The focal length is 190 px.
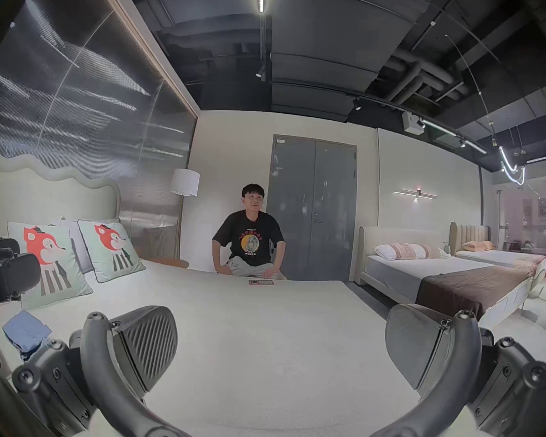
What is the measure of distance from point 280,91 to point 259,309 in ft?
9.04

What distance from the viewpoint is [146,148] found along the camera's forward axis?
1779 millimetres

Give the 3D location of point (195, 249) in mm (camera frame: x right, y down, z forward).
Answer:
(-1219, 492, 2814)

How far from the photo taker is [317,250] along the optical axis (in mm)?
2929

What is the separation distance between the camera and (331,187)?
294.1 centimetres

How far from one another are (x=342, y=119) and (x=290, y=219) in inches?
77.10

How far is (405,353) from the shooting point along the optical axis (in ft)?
0.37

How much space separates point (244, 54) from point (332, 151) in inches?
91.28

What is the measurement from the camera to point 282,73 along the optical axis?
197.4cm

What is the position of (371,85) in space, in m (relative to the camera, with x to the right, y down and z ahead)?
(1.850, -2.537, 2.708)

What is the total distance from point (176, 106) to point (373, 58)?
2.61 m

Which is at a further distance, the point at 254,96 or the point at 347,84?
the point at 254,96

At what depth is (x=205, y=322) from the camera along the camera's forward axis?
657mm

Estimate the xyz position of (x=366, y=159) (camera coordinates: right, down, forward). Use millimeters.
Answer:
(1617, -1031, 2956)

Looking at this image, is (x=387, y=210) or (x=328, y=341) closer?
(x=328, y=341)

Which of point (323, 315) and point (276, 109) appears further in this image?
point (276, 109)

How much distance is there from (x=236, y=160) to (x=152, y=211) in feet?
4.91

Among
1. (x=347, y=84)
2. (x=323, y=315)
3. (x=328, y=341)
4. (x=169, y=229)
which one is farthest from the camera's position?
(x=169, y=229)

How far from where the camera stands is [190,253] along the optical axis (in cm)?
280.6

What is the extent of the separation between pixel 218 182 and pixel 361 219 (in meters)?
2.40

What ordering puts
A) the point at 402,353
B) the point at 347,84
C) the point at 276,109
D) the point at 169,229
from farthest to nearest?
the point at 276,109 > the point at 169,229 > the point at 347,84 > the point at 402,353

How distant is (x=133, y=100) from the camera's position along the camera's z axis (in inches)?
53.21

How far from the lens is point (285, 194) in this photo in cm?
292.2
